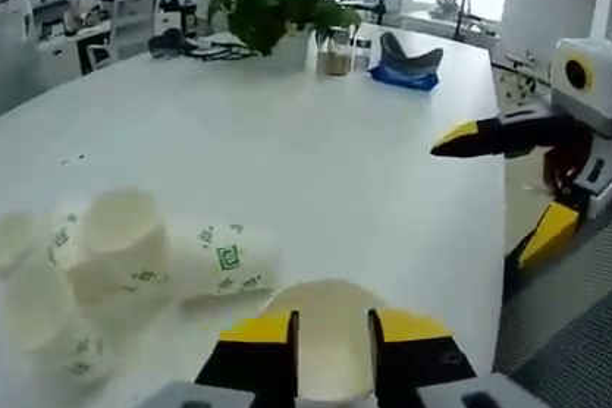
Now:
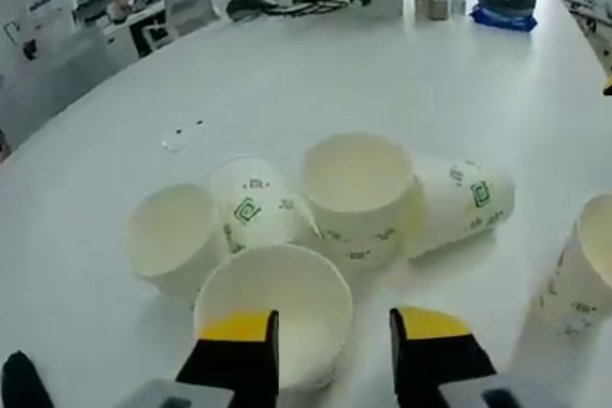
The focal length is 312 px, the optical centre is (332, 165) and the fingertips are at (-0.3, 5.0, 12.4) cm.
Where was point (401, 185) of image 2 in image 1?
[140, 238]
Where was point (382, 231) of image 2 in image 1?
[138, 273]
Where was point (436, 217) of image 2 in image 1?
[185, 271]
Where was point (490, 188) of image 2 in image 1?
[241, 253]
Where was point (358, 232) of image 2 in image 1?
[121, 270]
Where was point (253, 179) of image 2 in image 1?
[71, 214]
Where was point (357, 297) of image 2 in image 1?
[132, 323]
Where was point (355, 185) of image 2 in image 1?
[116, 231]
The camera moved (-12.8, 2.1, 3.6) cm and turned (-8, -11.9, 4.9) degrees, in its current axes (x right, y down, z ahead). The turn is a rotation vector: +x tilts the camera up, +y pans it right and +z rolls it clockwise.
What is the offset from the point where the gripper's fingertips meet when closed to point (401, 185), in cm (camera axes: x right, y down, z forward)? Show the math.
In image 1: (140, 238)
Lens distortion: too large to triangulate
Estimated depth ≈ 17.6 cm
Right of the camera = (x - centre x) · depth / focal length = (401 - 332) · 17.6 / 312 = 3.9 cm
Down from the camera = (y - centre y) · depth / focal length = (185 - 165) · 17.6 / 312 = 1.1 cm
From the fingertips = (right, down, depth) - fingertips = (3.9, 1.1, 17.6) - (-0.3, 5.0, 12.4) = (4.2, -3.9, 5.2) cm
Between the fingers? no
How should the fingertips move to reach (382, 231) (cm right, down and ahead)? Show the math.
In image 1: (138, 273)
Lens distortion: too large to triangulate
Estimated depth ≈ 18.3 cm
Right of the camera = (x - centre x) · depth / focal length = (382 - 332) · 18.3 / 312 = 2.9 cm
Down from the camera = (y - centre y) · depth / focal length = (231 - 165) · 18.3 / 312 = 3.9 cm
From the fingertips = (right, down, depth) - fingertips = (2.9, 3.9, 18.3) - (-0.3, 5.0, 12.4) = (3.2, -1.1, 5.9) cm
Between the fingers? no
